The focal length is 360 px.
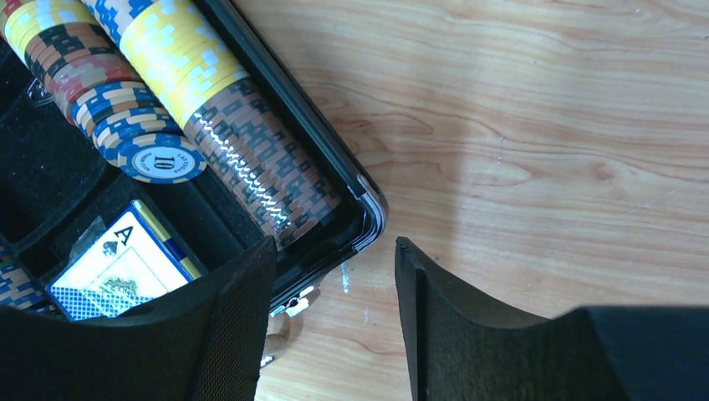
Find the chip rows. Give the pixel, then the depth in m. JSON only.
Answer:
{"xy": [242, 159], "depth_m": 0.147}

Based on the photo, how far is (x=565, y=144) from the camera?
16.6 cm

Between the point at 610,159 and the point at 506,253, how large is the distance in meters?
0.064

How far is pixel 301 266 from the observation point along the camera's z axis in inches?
6.26

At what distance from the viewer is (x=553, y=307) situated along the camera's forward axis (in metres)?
0.183

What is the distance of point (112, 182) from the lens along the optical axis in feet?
0.681

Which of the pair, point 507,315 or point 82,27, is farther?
point 82,27

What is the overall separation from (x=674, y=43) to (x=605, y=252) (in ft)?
0.311

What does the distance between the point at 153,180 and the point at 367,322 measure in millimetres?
139

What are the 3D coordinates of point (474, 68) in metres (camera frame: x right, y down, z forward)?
(0.057, -0.061, 0.167)

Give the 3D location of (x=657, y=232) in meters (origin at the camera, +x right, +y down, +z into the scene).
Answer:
(0.143, 0.016, 0.166)

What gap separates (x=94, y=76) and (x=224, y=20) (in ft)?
0.211

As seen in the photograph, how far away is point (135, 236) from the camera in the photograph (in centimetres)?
18.7

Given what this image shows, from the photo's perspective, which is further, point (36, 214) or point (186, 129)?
point (36, 214)

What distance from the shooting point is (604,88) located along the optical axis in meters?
0.158

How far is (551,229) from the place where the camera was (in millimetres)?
175

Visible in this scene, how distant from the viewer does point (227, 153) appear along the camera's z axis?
0.148 meters

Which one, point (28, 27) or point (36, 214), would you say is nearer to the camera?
point (28, 27)
